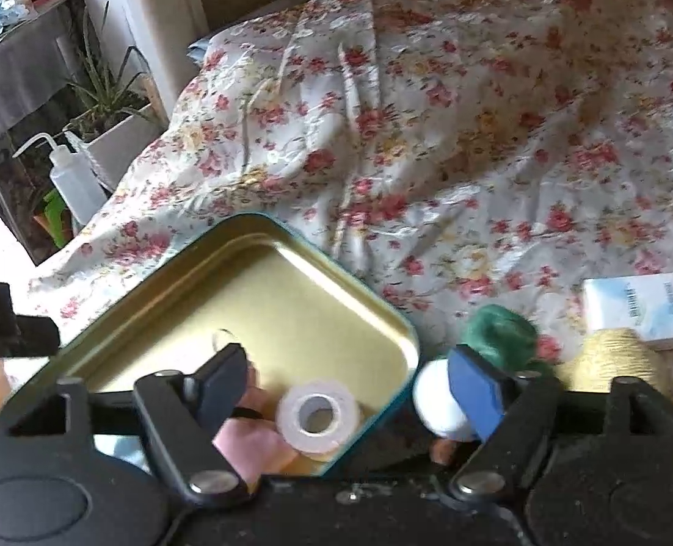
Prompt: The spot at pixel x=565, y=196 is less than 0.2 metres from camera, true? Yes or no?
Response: No

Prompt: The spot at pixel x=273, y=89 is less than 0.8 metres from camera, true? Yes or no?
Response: Yes

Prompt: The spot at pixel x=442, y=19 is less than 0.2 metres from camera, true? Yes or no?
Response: No

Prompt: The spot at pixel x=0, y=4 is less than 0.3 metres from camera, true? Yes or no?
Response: No

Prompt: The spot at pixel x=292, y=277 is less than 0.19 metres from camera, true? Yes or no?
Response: No

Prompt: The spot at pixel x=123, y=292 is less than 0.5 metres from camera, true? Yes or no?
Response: Yes

